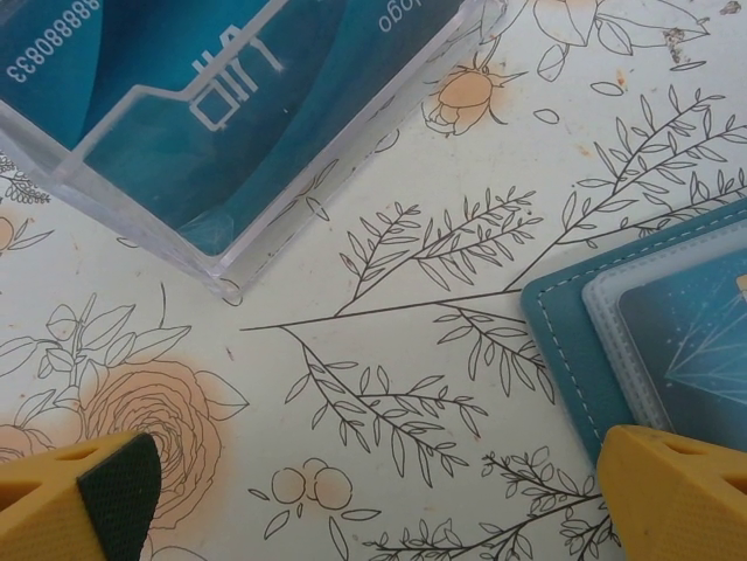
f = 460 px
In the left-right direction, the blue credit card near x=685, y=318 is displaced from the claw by 62 millimetres to the right.
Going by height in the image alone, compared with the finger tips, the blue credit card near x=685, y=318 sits higher.
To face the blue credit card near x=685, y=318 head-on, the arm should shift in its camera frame up.
